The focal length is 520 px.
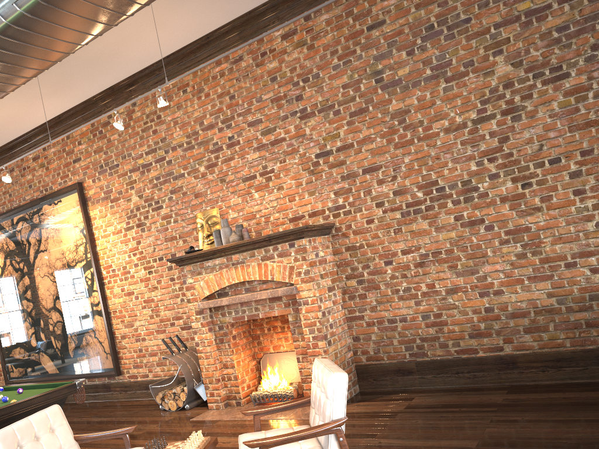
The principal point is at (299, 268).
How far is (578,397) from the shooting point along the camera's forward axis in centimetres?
426

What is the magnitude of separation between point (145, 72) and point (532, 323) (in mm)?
5500

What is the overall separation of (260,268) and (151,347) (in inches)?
109

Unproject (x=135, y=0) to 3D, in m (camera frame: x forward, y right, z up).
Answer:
(3.84, -1.21, 1.98)

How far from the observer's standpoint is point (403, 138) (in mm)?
5222

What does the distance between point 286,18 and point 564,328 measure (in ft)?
14.1

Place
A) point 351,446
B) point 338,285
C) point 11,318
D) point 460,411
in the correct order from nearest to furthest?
point 351,446 < point 460,411 < point 338,285 < point 11,318

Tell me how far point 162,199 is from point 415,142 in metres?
3.57

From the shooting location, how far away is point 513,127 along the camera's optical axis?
15.4 ft

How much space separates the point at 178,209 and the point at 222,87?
1682mm

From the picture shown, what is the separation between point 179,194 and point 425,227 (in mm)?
3355

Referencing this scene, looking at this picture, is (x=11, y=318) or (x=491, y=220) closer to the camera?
(x=491, y=220)

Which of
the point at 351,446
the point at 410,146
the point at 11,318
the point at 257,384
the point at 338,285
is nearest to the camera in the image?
the point at 351,446

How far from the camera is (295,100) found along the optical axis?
5.81 metres

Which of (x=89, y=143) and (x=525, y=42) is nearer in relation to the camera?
(x=525, y=42)

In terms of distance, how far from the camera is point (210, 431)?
539 cm

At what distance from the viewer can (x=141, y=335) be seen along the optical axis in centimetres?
758

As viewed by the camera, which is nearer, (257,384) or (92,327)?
(257,384)

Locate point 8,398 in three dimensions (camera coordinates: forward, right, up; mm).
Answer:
(4947, -2775, -1237)

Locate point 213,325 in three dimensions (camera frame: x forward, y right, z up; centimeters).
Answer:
(624, -104, -68)

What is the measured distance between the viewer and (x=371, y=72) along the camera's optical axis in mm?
5313

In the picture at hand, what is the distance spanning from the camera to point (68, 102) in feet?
23.9

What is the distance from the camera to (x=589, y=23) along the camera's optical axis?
429 cm
